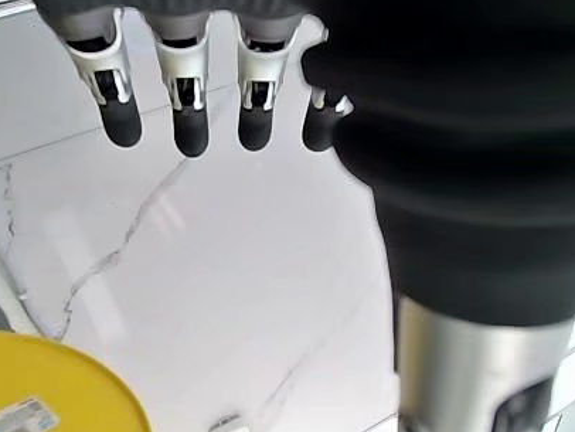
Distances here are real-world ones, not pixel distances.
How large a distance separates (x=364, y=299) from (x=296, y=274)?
0.607ft

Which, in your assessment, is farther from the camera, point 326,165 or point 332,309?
point 332,309

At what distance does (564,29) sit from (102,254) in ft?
1.885

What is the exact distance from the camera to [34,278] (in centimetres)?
51.6

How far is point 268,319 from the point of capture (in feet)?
2.462

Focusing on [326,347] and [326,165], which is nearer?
[326,165]

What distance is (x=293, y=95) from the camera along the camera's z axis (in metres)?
0.600

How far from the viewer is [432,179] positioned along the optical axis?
56 millimetres

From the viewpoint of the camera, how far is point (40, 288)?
1.723 ft

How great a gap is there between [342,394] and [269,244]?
45.8cm

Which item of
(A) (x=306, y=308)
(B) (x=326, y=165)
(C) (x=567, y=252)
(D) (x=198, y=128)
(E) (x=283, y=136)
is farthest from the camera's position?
(A) (x=306, y=308)

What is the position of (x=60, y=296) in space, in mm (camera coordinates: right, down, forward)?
(-294, 104, 543)

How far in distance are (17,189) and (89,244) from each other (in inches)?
4.18

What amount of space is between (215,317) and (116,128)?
0.565 metres

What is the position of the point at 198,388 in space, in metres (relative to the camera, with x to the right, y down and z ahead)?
(-0.153, 0.295, 0.733)

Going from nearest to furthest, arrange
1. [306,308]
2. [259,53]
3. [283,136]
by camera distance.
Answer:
[259,53] → [283,136] → [306,308]

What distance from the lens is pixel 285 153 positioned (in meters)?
0.630

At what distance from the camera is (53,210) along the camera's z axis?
49.8cm

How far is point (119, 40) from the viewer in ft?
0.420

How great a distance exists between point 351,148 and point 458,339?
3.2 centimetres

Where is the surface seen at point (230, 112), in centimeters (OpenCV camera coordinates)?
(-7.5, -13.2, 56.4)

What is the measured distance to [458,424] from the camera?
0.242 feet

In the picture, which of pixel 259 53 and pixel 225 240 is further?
pixel 225 240
